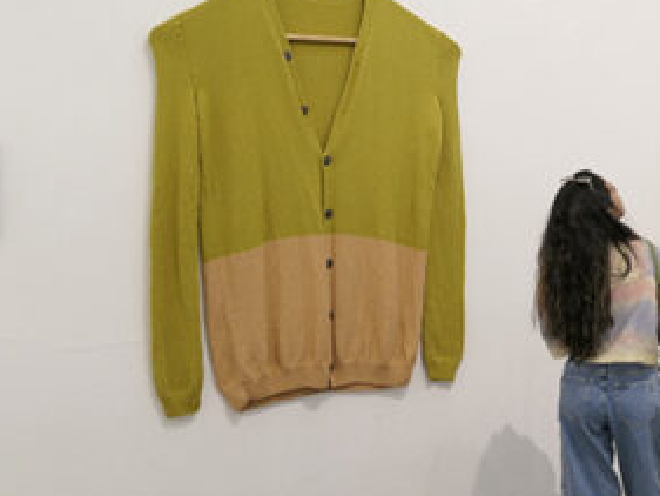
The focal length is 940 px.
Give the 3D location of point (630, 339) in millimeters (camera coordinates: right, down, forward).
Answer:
(786, 242, 2402)

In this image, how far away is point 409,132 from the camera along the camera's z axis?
3002 millimetres

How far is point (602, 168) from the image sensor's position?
3.34 meters

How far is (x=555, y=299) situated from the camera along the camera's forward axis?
2.43m

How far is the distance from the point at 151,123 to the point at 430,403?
127cm

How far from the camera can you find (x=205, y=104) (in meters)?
2.77

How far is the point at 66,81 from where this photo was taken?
2.65 m

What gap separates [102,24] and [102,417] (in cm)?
109

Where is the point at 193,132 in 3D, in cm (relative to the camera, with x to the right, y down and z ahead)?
(-39, -33, 275)

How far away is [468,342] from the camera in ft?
10.5

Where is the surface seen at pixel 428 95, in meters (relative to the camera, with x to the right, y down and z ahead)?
(0.32, -0.50, 3.02)

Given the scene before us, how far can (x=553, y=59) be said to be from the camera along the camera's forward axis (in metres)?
3.23

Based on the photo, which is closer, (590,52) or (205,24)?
(205,24)

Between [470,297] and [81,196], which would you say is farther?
[470,297]

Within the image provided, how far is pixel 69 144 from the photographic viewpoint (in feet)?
8.77

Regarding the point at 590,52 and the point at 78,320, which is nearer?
the point at 78,320

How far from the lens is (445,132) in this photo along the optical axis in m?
3.07

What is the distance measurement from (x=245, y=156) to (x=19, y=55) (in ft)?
2.15

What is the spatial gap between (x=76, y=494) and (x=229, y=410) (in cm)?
46

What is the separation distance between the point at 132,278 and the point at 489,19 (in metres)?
1.44

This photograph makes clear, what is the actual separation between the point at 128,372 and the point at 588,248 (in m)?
1.33
